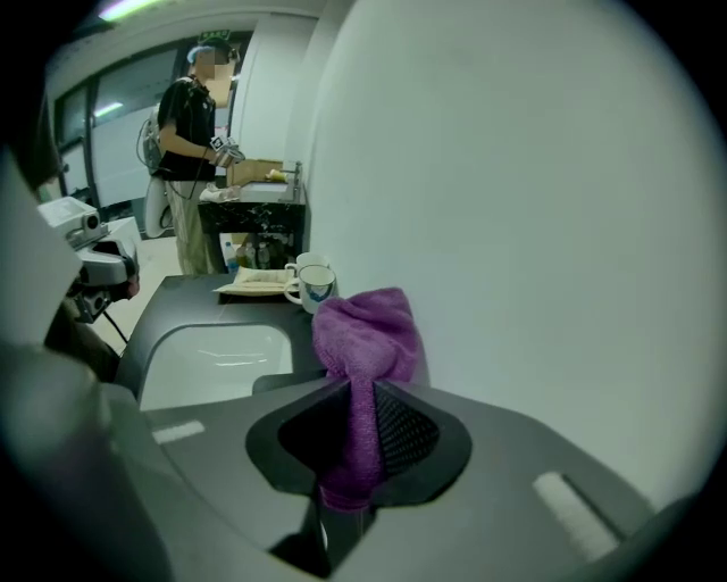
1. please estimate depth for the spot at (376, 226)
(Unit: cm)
I'd estimate 18.8 centimetres.
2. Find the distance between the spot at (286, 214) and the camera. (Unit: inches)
It's 29.5 inches away.
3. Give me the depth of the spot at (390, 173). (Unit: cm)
That's 15.2 centimetres.
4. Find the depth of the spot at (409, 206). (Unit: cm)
Somewhere near 13.2 centimetres.
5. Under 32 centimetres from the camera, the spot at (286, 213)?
no
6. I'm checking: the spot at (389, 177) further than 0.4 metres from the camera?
no
